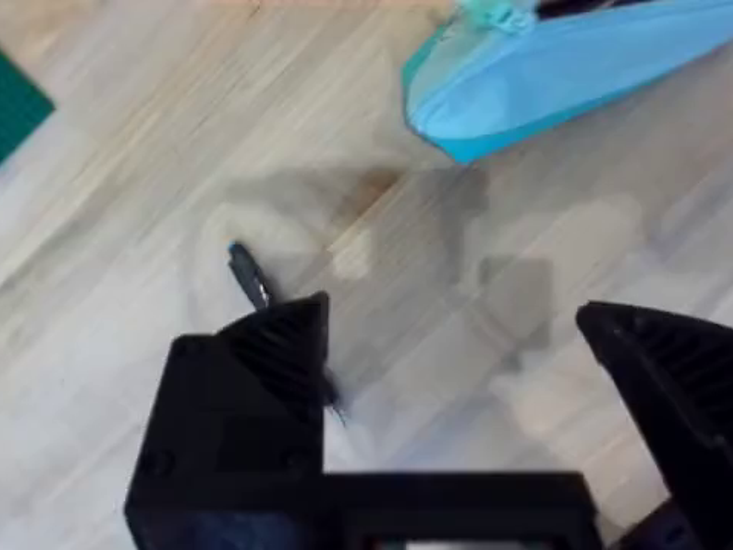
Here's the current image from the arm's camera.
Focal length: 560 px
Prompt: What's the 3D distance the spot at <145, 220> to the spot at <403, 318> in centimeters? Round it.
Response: About 19 cm.

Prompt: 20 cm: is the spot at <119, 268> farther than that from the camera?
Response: yes

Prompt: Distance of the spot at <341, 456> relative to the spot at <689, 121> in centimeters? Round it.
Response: Estimated: 32 cm.

